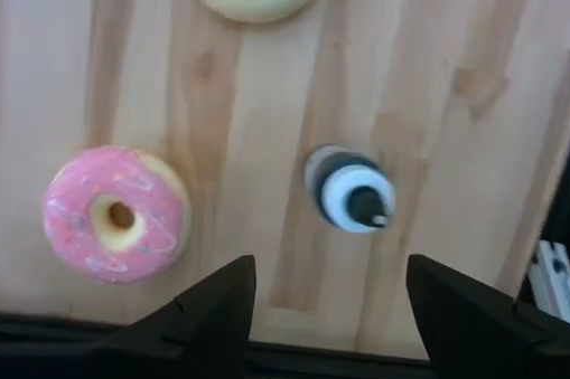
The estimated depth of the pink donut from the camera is twenty-two centimetres.
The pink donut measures eight centimetres across.
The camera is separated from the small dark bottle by fourteen centimetres.
